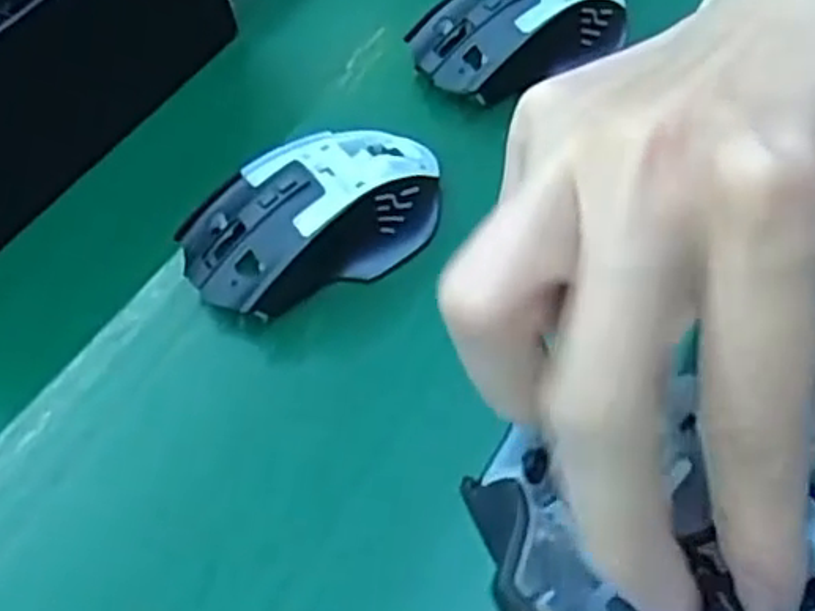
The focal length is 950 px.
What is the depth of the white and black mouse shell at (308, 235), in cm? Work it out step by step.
Edges: (184, 266), (441, 170)
Physical span ≈ 11.7 cm
Span in the image = √((441 − 184)² + (266 − 170)²) = 274 px
Distance = focal length × physical span ÷ span in the image = 950 × 11.7 ÷ 274 = 40.6 cm
